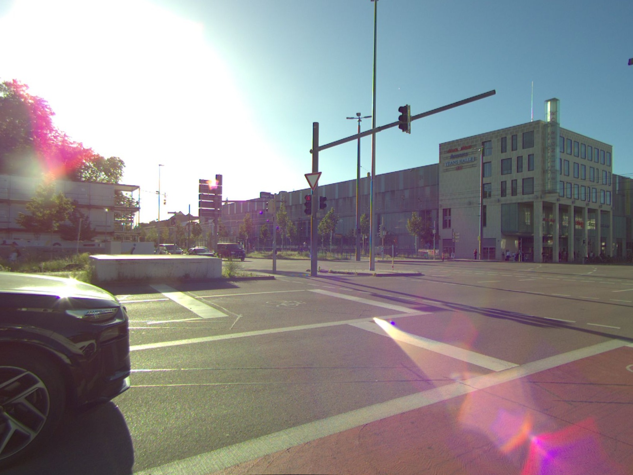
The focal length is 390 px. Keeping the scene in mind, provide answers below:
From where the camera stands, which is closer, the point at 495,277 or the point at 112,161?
the point at 495,277

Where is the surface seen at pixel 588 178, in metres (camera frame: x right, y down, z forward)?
(48.34, -10.04, 72.46)

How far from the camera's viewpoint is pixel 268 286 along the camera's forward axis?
11.3 metres

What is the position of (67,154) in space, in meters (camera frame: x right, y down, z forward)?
(-33.91, -10.82, 51.23)

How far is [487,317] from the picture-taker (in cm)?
780

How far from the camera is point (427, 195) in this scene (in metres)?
77.3

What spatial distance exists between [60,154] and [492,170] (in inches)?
2561

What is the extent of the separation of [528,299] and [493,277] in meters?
7.11

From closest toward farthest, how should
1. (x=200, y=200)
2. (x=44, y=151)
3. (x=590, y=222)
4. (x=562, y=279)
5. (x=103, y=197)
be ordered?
(x=562, y=279)
(x=200, y=200)
(x=103, y=197)
(x=44, y=151)
(x=590, y=222)

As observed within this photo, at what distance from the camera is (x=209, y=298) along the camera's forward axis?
8887 millimetres

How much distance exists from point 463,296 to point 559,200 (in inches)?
2627

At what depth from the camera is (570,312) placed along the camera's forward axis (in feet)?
28.5

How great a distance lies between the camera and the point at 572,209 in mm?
76293

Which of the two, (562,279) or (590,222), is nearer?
(562,279)

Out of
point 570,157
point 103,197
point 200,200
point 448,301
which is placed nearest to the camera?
point 448,301

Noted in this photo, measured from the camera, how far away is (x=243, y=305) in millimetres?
8344

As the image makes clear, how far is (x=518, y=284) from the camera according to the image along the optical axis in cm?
1408

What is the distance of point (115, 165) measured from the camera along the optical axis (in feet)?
207

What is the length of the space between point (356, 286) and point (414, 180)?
234 ft

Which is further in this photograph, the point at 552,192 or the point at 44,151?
the point at 552,192

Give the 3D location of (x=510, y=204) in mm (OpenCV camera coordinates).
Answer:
(31273, -5111, 65077)

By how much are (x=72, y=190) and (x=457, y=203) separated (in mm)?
60639

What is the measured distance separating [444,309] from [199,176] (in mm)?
27485
